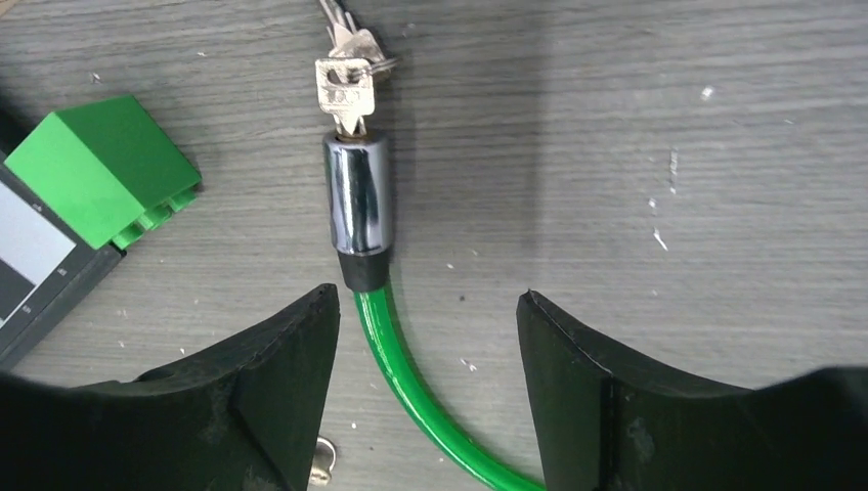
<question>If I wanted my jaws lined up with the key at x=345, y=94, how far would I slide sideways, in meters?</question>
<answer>0.024 m left</answer>
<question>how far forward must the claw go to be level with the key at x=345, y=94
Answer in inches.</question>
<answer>1.5 in</answer>
